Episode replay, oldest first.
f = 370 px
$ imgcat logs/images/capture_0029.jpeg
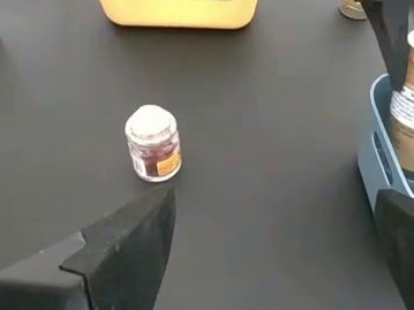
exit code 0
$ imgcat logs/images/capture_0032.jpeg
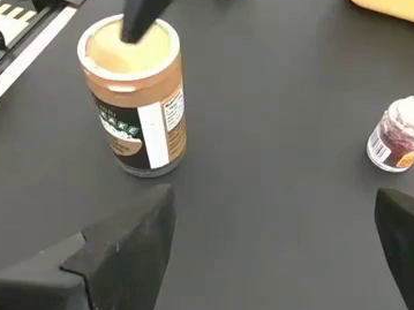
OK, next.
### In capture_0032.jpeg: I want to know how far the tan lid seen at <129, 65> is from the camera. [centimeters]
Approximately 21.1 centimetres.

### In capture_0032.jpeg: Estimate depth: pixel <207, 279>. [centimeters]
25.5 centimetres, roughly.

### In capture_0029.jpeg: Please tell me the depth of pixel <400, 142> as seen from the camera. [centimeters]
Its depth is about 27.1 centimetres.

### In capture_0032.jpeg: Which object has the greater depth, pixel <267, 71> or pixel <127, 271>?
Pixel <267, 71> sits farther back.

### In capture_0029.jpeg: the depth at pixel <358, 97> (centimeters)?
Depth: 38.4 centimetres.

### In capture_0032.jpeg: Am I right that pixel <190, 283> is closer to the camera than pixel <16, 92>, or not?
Yes.

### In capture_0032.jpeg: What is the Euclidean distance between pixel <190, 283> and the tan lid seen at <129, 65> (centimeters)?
Roughly 14.5 centimetres.

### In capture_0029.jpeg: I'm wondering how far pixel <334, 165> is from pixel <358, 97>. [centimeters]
Roughly 10.0 centimetres.

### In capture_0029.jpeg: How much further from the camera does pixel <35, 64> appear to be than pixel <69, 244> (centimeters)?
34.0 centimetres.

